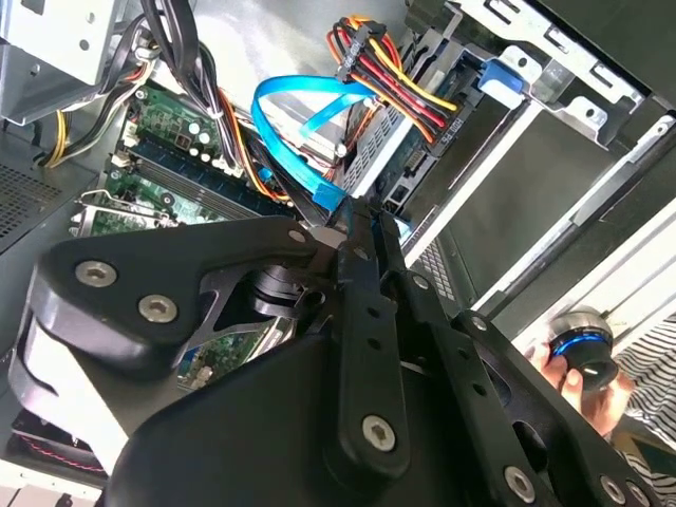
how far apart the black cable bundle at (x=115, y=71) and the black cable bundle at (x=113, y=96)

3.0 inches

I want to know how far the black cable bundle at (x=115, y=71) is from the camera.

9.1 inches

